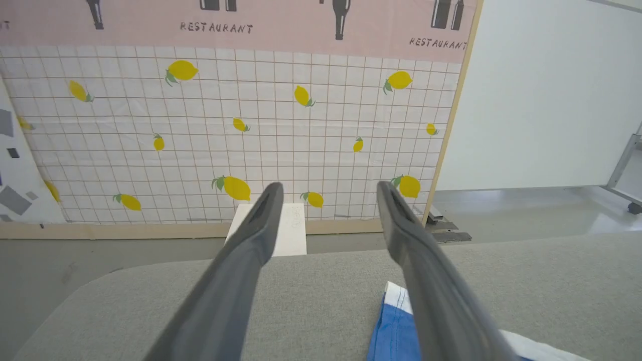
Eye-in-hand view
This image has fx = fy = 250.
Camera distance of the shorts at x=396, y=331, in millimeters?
246 mm
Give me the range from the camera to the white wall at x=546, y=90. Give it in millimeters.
964 mm
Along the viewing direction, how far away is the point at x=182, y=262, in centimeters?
34.4 cm
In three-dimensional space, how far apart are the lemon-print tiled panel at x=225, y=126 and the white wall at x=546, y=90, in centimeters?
123.8 cm
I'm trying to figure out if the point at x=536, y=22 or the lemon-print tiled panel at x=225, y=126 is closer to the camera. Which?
the lemon-print tiled panel at x=225, y=126
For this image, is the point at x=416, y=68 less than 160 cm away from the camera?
yes
